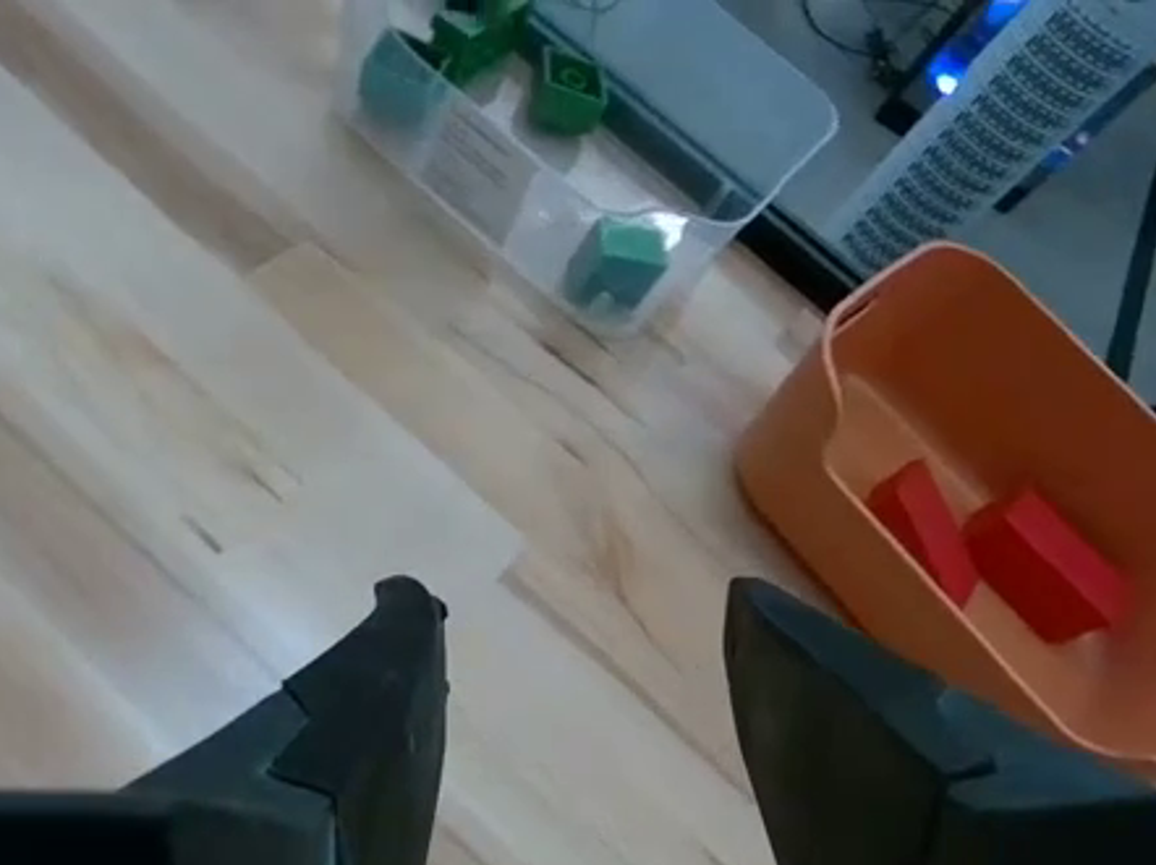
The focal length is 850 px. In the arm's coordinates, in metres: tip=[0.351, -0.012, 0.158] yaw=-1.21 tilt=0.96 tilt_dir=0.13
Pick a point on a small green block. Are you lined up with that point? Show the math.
Small green block: pixel (401, 87)
Where the gripper would land if lowered vertically: (351, 832)
Gap right in the picture ≈ -0.016 m (measured in the arm's xy plane; from this camera angle, the point appears right of the landing spot)
Gap up in the picture ≈ 0.278 m
Picture right, in the arm's axes = (cos(yaw), sin(yaw)) = (cos(-1.21), sin(-1.21)) = (0.353, -0.936)
Picture up, in the arm's axes = (-sin(yaw), cos(yaw)) = (0.936, 0.353)
Move = gap right * picture right + gap up * picture up = -0.016 * (0.353, -0.936) + 0.278 * (0.936, 0.353) = (0.255, 0.113) m
Target = tip + move = (0.351, -0.012) + (0.255, 0.113) = (0.606, 0.101) m
Distance to move = sqrt(0.255^2 + 0.113^2) = 0.279 m
Lined up (within 0.02 m)? 0.279 >= 0.02, so no
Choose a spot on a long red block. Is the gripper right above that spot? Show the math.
Long red block: pixel (908, 505)
Where the gripper would land if lowered vertically: (351, 832)
Gap right in the picture ≈ 0.220 m
Gap up in the picture ≈ 0.138 m
Picture right, in the arm's axes = (cos(yaw), sin(yaw)) = (cos(-1.21), sin(-1.21)) = (0.353, -0.936)
Picture up, in the arm's axes = (-sin(yaw), cos(yaw)) = (0.936, 0.353)
Move = gap right * picture right + gap up * picture up = 0.220 * (0.353, -0.936) + 0.138 * (0.936, 0.353) = (0.207, -0.157) m
Target = tip + move = (0.351, -0.012) + (0.207, -0.157) = (0.558, -0.169) m
Distance to move = sqrt(0.207^2 + (-0.157)^2) = 0.260 m
Lined up (within 0.02 m)? 0.260 >= 0.02, so no
